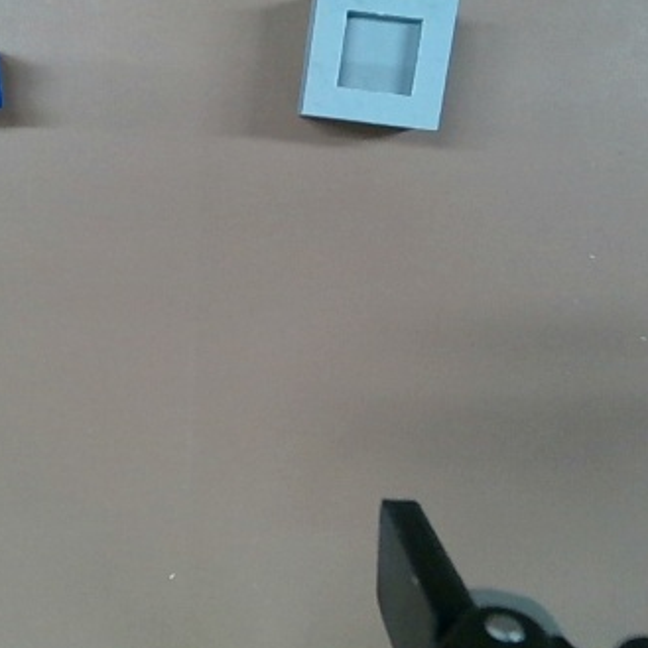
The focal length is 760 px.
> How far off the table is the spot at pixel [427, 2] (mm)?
80
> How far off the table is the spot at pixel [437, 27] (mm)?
80
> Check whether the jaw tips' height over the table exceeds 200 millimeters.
yes
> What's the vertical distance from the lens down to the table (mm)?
592
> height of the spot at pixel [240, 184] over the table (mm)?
0
